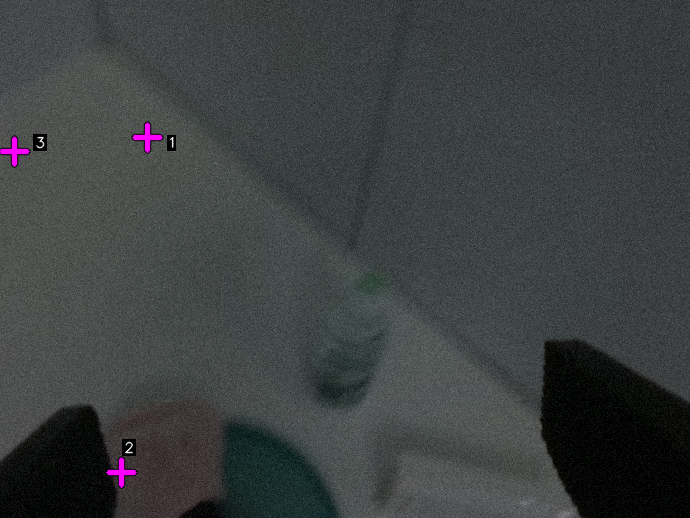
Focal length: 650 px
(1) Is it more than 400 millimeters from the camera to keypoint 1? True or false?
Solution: true
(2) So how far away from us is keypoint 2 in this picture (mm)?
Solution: 525
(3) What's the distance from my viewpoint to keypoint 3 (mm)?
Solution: 702
